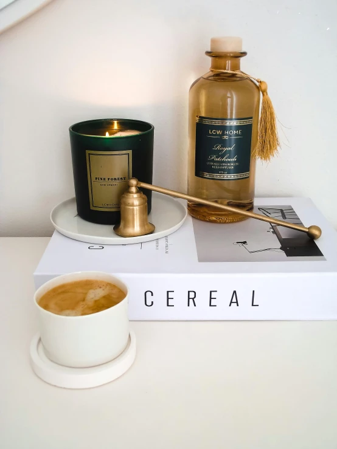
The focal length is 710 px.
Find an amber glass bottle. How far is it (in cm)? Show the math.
Pixel: (222, 135)
Edges: (219, 221), (228, 37)
Apparent span = √((228 − 219)² + (221 − 37)²) = 184 px
True span ≈ 19.3 cm
Depth = focal length × true span / apparent span = 710 × 19.3 / 184 = 74.5 cm
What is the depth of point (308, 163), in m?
0.83
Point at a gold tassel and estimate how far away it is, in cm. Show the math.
Pixel: (264, 123)
Edges: (247, 73), (272, 156)
Apparent span = √((272 − 247)² + (156 − 73)²) = 87 px
True span ≈ 9.0 cm
Depth = focal length × true span / apparent span = 710 × 9.0 / 87 = 73.4 cm
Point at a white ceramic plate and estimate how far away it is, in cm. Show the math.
Pixel: (105, 233)
Edges: (54, 226), (185, 217)
Apparent span = √((185 − 54)² + (226 − 217)²) = 131 px
True span ≈ 13.9 cm
Depth = focal length × true span / apparent span = 710 × 13.9 / 131 = 75.3 cm
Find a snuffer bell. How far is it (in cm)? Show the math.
Pixel: (133, 212)
Edges: (133, 178), (134, 236)
Apparent span = √((134 − 133)² + (236 − 178)²) = 58 px
True span ≈ 5.9 cm
Depth = focal length × true span / apparent span = 710 × 5.9 / 58 = 72.2 cm
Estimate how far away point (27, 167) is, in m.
0.83
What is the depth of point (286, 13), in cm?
76.3
